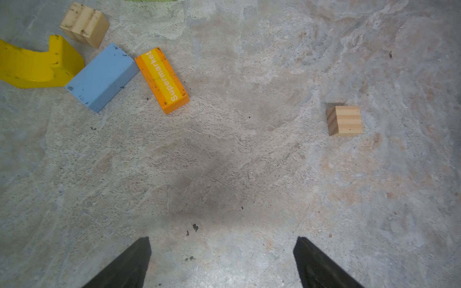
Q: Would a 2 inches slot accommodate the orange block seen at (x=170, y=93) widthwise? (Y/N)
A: Y
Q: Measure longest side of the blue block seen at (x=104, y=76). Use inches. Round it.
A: 2 inches
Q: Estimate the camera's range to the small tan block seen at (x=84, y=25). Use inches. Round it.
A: 6 inches
